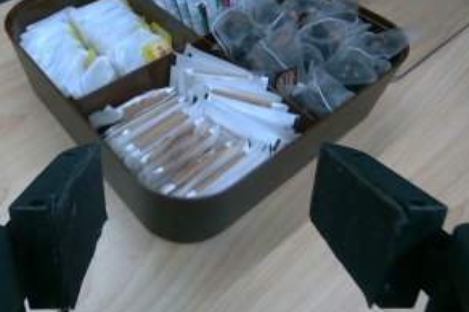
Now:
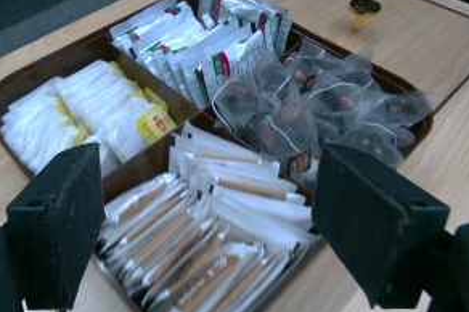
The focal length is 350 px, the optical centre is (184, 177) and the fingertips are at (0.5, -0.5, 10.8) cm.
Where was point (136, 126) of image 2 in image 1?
[142, 53]
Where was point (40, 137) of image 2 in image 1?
[55, 53]
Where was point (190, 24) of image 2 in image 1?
out of view
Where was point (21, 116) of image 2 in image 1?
[38, 36]
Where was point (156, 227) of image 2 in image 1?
[154, 121]
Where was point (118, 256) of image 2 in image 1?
[120, 143]
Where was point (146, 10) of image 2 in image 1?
out of view
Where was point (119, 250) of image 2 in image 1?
[122, 138]
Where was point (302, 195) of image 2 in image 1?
[286, 105]
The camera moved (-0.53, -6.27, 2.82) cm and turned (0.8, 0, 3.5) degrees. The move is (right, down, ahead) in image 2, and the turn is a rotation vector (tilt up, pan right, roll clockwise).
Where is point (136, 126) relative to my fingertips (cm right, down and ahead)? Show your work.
In image 1: (142, 53)
Lens distortion: small
Without the rotation = (142, 53) rotated by (-0.8, 0, -3.5) degrees = (135, 61)
Shift in y = 61 - 126 = -65 px
Pixels from centre = 61 - 177 = -116 px
Depth = (focal length × move down - pixels from centre × move ahead) / shift = (350 × (-6.27) - (-116) × 2.82) / (-65) = (-2194.5 - (-327.12)) / (-65) = -1867.38 / (-65) = 28.7 cm
Right of the camera = (x - centre x) × depth / focal length = (136 - 184) × 28.7 / 350 = -3.9 cm
Down from the camera = (y - centre y) × depth / focal length = (126 - 177) × 28.7 / 350 = -4.2 cm
From the fingertips = (right, down, depth) - fingertips = (-3.9, -4.2, 28.7) - (0.5, -0.5, 10.8) = (-4.4, -3.7, 17.9) cm
Is that point where the fingertips would close? no
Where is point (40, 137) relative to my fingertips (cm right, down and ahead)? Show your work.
In image 1: (55, 53)
Lens distortion: small
Without the rotation = (55, 53) rotated by (-0.8, 0, -3.5) degrees = (48, 67)
Shift in y = 67 - 137 = -70 px
Pixels from centre = 67 - 177 = -110 px
Depth = (focal length × move down - pixels from centre × move ahead) / shift = (350 × (-6.27) - (-110) × 2.82) / (-70) = (-2194.5 - (-310.2)) / (-70) = -1884.3 / (-70) = 26.9 cm
Right of the camera = (x - centre x) × depth / focal length = (40 - 184) × 26.9 / 350 = -11.1 cm
Down from the camera = (y - centre y) × depth / focal length = (137 - 177) × 26.9 / 350 = -3.1 cm
From the fingertips = (right, down, depth) - fingertips = (-11.1, -3.1, 26.9) - (0.5, -0.5, 10.8) = (-11.6, -2.6, 16.1) cm
Is that point where the fingertips would close? no
